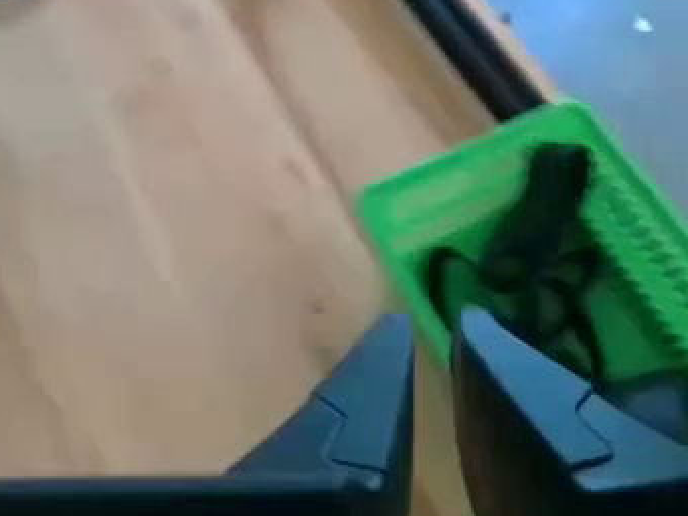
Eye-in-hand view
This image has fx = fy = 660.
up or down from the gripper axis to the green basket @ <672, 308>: down
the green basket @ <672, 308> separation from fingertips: 19.8 cm
